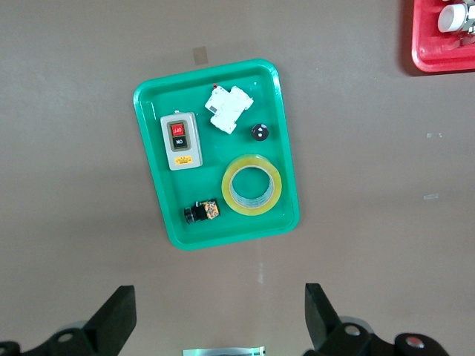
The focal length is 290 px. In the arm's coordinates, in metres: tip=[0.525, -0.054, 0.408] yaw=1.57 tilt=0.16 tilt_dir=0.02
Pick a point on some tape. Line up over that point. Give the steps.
Tape: pixel (251, 207)
Where the gripper would land: (233, 165)
Gap right in the image: about 0.032 m
Gap up in the image: about -0.081 m
Image right, in the arm's axes = (cos(yaw), sin(yaw)) = (cos(1.57), sin(1.57)) = (0.001, 1.000)
Image up, in the arm's axes = (-sin(yaw), cos(yaw)) = (-1.000, 0.001)
Move = gap right * image right + gap up * image up = 0.032 * (0.001, 1.000) + (-0.081) * (-1.000, 0.001) = (0.081, 0.032) m
New position = tip + move = (0.525, -0.054) + (0.081, 0.032) = (0.606, -0.022) m
Length of the move = sqrt(0.081^2 + 0.032^2) = 0.087 m
Already lined up (within 0.02 m)? 0.087 >= 0.02, so no
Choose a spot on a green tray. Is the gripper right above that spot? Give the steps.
Green tray: pixel (185, 92)
Where the gripper would land: (233, 165)
Gap right in the image: about -0.086 m
Gap up in the image: about 0.132 m
Image right, in the arm's axes = (cos(yaw), sin(yaw)) = (cos(1.57), sin(1.57)) = (0.001, 1.000)
Image up, in the arm's axes = (-sin(yaw), cos(yaw)) = (-1.000, 0.001)
Move = gap right * image right + gap up * image up = -0.086 * (0.001, 1.000) + 0.132 * (-1.000, 0.001) = (-0.132, -0.086) m
New position = tip + move = (0.525, -0.054) + (-0.132, -0.086) = (0.393, -0.140) m
Length of the move = sqrt((-0.132)^2 + (-0.086)^2) = 0.158 m
Lined up (within 0.02 m)? 0.158 >= 0.02, so no
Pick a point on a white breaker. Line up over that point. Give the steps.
White breaker: pixel (225, 104)
Where the gripper would land: (233, 165)
Gap right in the image: about -0.012 m
Gap up in the image: about 0.109 m
Image right, in the arm's axes = (cos(yaw), sin(yaw)) = (cos(1.57), sin(1.57)) = (0.001, 1.000)
Image up, in the arm's axes = (-sin(yaw), cos(yaw)) = (-1.000, 0.001)
Move = gap right * image right + gap up * image up = -0.012 * (0.001, 1.000) + 0.109 * (-1.000, 0.001) = (-0.109, -0.012) m
New position = tip + move = (0.525, -0.054) + (-0.109, -0.012) = (0.416, -0.066) m
Length of the move = sqrt((-0.109)^2 + (-0.012)^2) = 0.110 m
Already lined up (within 0.02 m)? 0.110 >= 0.02, so no
